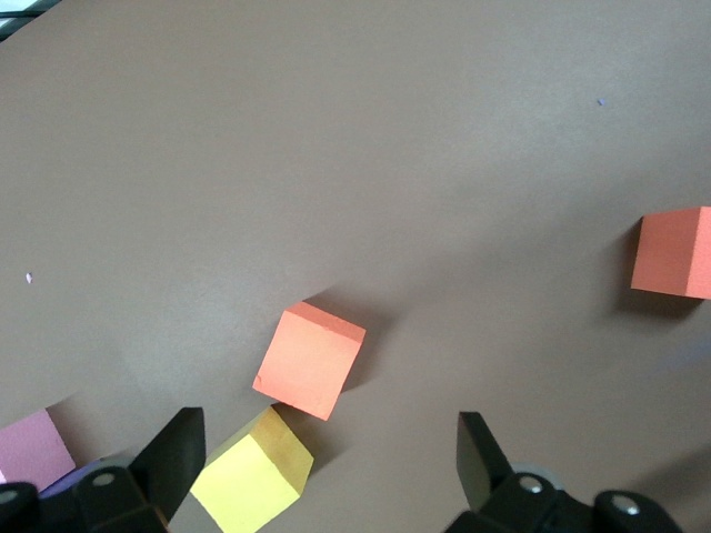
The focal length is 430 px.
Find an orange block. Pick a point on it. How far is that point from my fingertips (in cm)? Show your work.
Where the fingertips would meet: at (331, 433), depth ≈ 16.4 cm
Orange block: at (314, 347), depth ≈ 30.2 cm
Forward = object depth − fingertip depth = 30.2 − 16.4 = 13.8 cm
Right of the fingertips ≈ -2.0 cm
Down from the fingertips ≈ -0.9 cm
Total distance = √(forward² + right² + down²) = √(13.8² + (-2.0)² + (-0.9)²) = 14.0 cm
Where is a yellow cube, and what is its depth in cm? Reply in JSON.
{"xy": [256, 474], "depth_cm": 30.9}
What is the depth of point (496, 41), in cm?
34.0
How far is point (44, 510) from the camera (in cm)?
10.0
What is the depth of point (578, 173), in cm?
34.1
